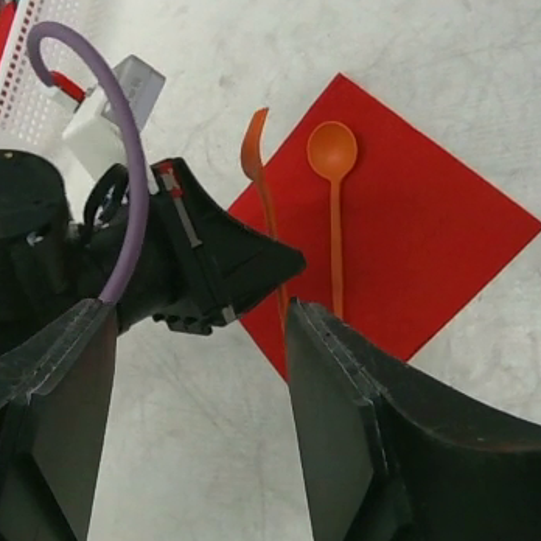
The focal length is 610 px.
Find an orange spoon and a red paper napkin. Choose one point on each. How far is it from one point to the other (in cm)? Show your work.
Orange spoon: pixel (333, 150), depth ≈ 47.5 cm
Red paper napkin: pixel (429, 230), depth ≈ 42.3 cm
Offset in the image plane ≈ 8.4 cm
Depth offset = 47.5 - 42.3 = 5.2 cm
Total distance = sqrt(offset in the image plane^2 + depth offset^2) = sqrt(8.4^2 + 5.2^2) = 9.9 cm
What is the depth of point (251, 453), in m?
0.46
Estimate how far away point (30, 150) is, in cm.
69.6
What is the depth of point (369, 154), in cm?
46.6
